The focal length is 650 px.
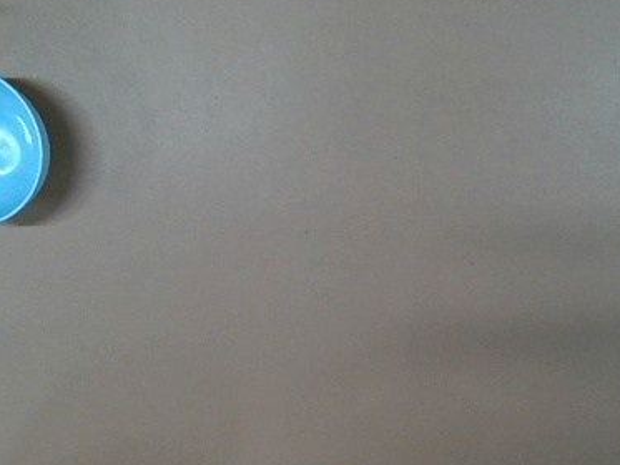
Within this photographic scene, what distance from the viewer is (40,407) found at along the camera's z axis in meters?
0.647

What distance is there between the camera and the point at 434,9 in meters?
0.583

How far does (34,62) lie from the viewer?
2.002 feet

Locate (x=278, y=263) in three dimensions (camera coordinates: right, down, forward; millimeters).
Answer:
(-30, 30, 616)

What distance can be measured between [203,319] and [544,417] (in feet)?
1.146

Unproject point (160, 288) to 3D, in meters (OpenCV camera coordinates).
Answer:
(-0.145, 0.055, 0.626)

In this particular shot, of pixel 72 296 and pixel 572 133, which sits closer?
pixel 572 133

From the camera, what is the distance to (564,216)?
59.5 cm

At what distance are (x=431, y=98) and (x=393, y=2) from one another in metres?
0.089

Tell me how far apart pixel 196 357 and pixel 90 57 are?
0.296 metres

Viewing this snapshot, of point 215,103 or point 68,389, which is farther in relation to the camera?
point 68,389

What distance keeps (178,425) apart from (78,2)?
409 millimetres

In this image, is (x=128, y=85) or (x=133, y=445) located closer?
(x=128, y=85)

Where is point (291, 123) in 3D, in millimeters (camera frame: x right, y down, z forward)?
(-17, -98, 602)

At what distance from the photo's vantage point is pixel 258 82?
0.599 metres

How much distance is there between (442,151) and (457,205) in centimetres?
5.1

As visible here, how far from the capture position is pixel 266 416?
2.077 feet

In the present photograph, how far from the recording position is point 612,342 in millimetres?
604

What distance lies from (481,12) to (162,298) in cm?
39.2

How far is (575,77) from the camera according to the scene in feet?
1.909

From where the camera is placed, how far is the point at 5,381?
0.646 m
